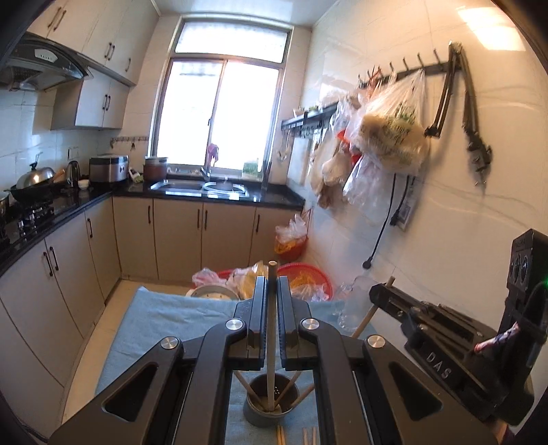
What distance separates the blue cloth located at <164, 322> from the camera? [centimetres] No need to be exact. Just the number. 44
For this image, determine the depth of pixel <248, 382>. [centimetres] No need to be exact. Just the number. 34
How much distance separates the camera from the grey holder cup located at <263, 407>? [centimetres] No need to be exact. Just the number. 23
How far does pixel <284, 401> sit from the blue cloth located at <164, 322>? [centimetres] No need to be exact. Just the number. 35
